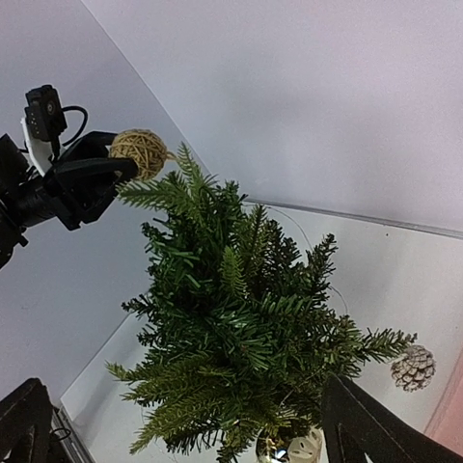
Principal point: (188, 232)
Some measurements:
The frosted pinecone's position minus the fingertip position, in camera axes x right, y down, z forward, units of millimetres: what is it? Answer: 193, 64, 128
What would the camera-frame (x right, y down, z forward) coordinates of the brown twine ball be, in millimetres, if you shifted the origin to the gripper's fingertips? Answer: -44, -133, 206
